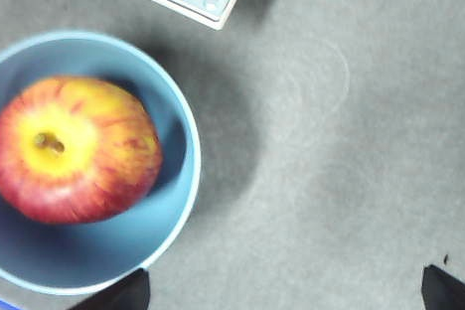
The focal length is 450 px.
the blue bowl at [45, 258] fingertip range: 15.8 cm
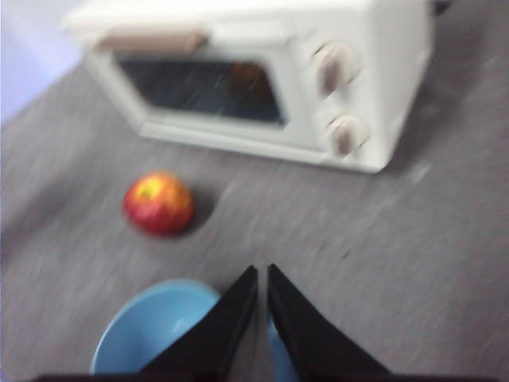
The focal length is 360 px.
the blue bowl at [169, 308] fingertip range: 23.8 cm
